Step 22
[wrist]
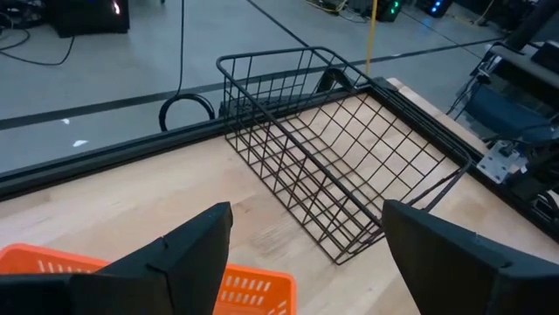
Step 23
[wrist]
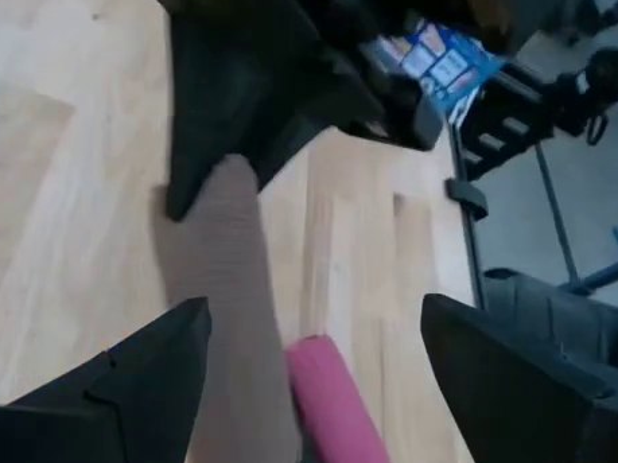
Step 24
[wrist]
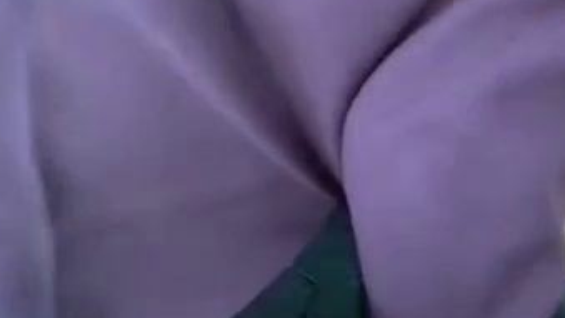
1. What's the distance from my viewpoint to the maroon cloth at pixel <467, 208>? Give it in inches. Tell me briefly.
Close to 2.9 inches.
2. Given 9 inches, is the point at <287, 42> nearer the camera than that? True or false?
True.
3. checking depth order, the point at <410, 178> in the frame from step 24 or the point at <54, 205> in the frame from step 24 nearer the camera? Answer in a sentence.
It's the point at <410, 178> in the frame from step 24.
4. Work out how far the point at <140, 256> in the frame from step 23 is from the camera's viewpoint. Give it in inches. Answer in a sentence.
That's 10.9 inches.
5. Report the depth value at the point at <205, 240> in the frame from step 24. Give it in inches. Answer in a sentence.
I'd estimate 5.0 inches.
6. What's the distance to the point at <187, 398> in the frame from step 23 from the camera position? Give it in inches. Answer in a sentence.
The depth is 3.3 inches.
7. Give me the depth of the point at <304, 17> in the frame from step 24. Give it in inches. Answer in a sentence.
The depth is 4.1 inches.
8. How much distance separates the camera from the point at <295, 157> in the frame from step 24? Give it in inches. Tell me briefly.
4.5 inches, roughly.
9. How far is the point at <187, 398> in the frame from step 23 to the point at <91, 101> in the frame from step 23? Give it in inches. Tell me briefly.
approx 11.3 inches
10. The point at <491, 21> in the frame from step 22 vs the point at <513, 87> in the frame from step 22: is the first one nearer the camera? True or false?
False.
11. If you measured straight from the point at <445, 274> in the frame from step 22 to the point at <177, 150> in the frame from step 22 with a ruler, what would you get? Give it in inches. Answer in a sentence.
That's roughly 14.5 inches.
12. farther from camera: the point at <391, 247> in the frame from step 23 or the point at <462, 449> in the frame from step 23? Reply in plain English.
Looks like the point at <391, 247> in the frame from step 23.
